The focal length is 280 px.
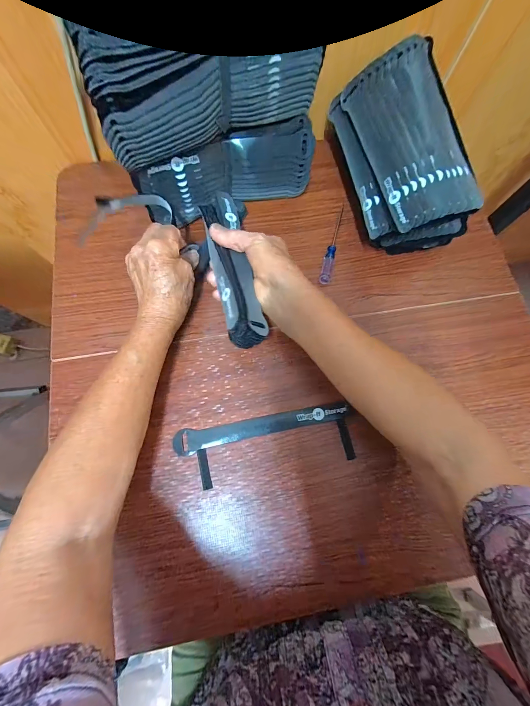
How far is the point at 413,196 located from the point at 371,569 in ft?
1.244

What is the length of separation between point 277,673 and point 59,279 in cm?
44.4

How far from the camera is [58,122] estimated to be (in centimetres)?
35.6

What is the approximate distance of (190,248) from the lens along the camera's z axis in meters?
0.341

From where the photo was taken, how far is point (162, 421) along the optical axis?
308mm

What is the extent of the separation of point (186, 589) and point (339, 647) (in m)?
0.142

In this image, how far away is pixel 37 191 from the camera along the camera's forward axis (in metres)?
0.445

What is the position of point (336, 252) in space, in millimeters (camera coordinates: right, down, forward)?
(93, -131, 370)

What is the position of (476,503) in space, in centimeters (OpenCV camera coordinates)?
(14.6, 10.4, 19.6)

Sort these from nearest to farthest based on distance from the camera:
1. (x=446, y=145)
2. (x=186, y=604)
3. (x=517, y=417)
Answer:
(x=186, y=604) < (x=446, y=145) < (x=517, y=417)

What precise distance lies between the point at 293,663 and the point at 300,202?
19.31 inches

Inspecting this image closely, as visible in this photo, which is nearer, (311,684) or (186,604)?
(311,684)

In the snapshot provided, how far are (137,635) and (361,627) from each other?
0.197m

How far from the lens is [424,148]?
298 millimetres

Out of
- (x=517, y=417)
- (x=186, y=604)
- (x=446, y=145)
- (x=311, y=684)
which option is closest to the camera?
(x=311, y=684)

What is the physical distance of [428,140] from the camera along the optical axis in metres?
0.299

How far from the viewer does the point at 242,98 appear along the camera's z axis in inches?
10.39

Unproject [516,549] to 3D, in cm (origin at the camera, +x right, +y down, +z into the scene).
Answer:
(14.8, 11.6, 16.7)

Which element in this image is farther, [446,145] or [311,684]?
[446,145]

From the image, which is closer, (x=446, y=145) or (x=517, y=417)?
(x=446, y=145)

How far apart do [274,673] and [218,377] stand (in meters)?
0.254

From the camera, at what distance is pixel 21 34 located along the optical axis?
28.5cm

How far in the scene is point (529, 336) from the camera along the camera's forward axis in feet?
1.170
